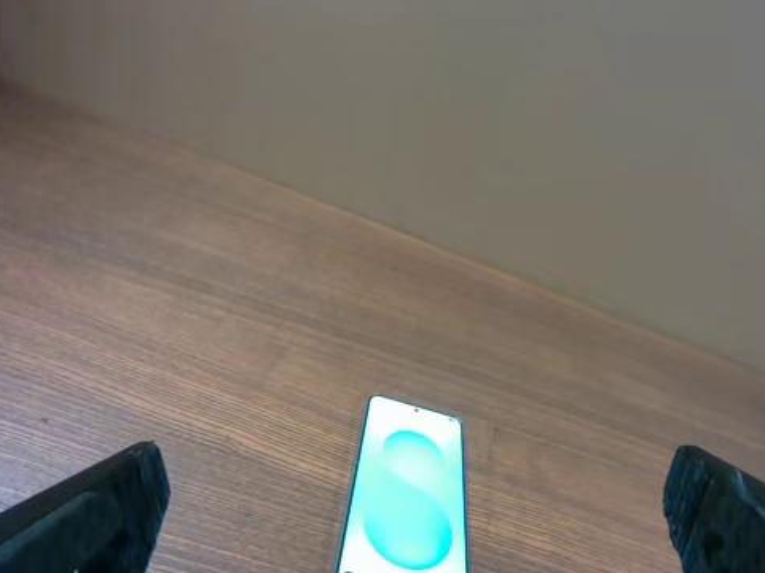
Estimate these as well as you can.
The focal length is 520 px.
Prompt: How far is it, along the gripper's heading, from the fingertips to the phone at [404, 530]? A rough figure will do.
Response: 12 centimeters

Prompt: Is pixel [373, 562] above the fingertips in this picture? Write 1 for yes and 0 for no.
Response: 0

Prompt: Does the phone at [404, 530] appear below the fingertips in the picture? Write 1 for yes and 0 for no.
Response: 1

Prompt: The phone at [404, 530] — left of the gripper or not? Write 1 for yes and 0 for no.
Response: 1

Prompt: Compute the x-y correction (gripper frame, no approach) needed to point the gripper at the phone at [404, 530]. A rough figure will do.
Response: left 1 centimeter / down 17 centimeters

